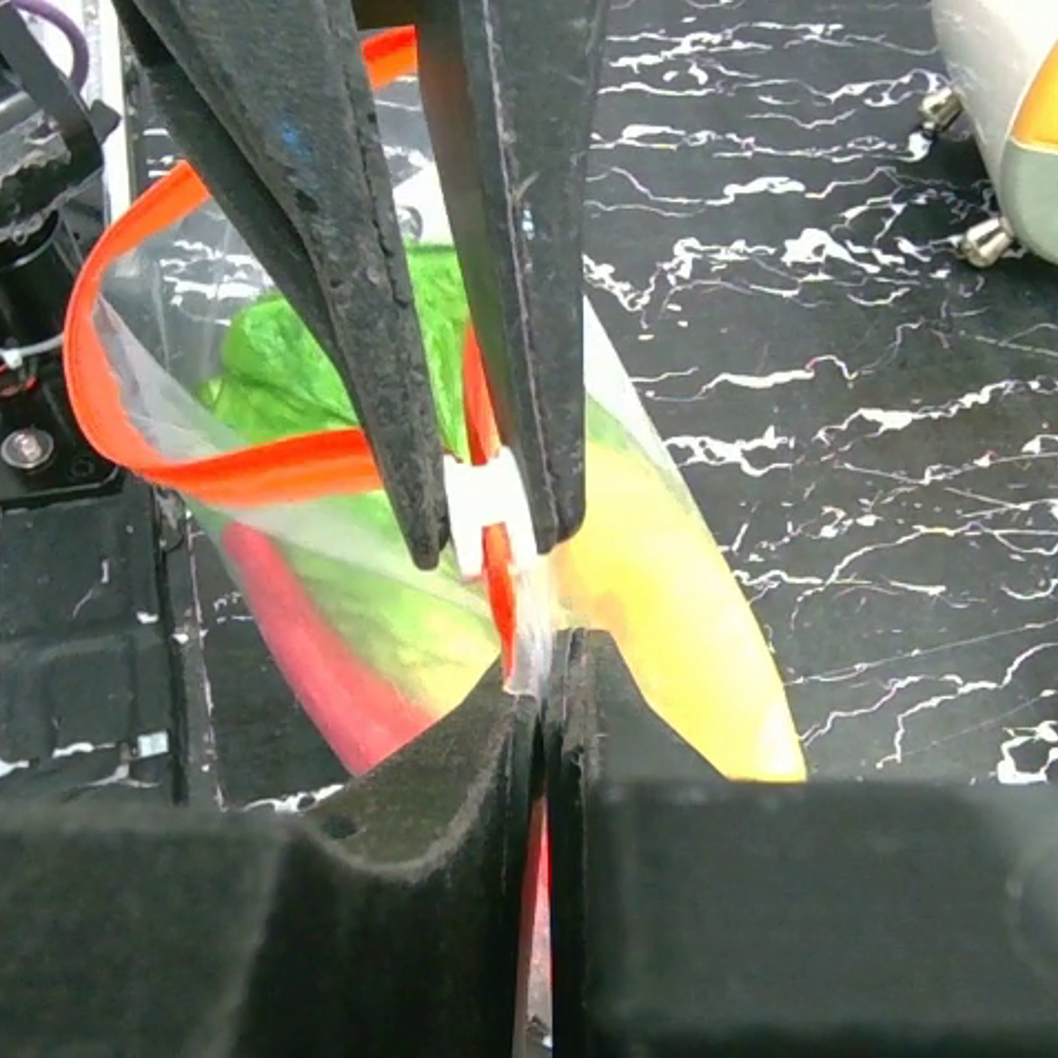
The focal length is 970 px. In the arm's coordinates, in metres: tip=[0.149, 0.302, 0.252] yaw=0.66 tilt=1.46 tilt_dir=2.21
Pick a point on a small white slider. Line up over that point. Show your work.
Small white slider: pixel (482, 500)
Spot straight below the gripper: (553, 646)
Offset right in the image ≈ -0.013 m
Offset up in the image ≈ -0.002 m
Image right, in the arm's axes = (cos(yaw), sin(yaw)) = (cos(0.66), sin(0.66)) = (0.790, 0.613)
Image up, in the arm's axes = (-sin(yaw), cos(yaw)) = (-0.613, 0.790)
Move = offset right × image right + offset up × image up = -0.013 × (0.790, 0.613) + (-0.002) × (-0.613, 0.790) = (-0.009, -0.010) m
New position = tip + move = (0.149, 0.302) + (-0.009, -0.010) = (0.140, 0.292) m
Distance to move = √((-0.009)² + (-0.010)²) = 0.013 m
Lined up before moving (within 0.02 m)? 0.013 < 0.02, so yes
